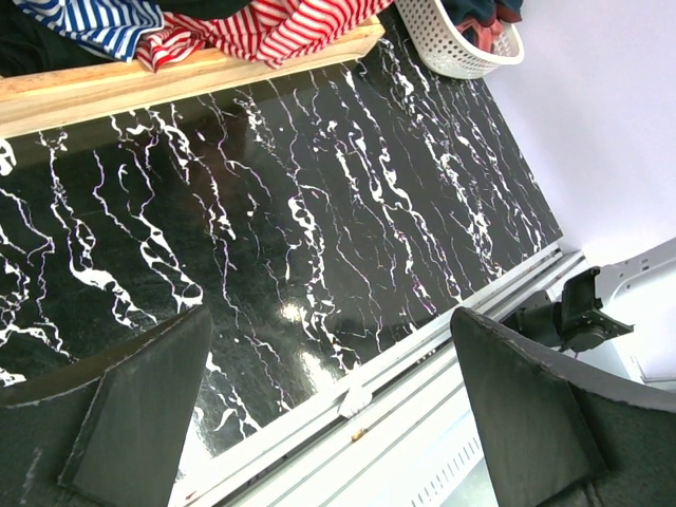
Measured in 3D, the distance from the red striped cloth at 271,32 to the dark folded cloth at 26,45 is 19.7 cm.
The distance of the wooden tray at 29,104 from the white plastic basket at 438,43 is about 59.1 cm.
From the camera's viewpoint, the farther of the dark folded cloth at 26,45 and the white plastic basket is the white plastic basket.
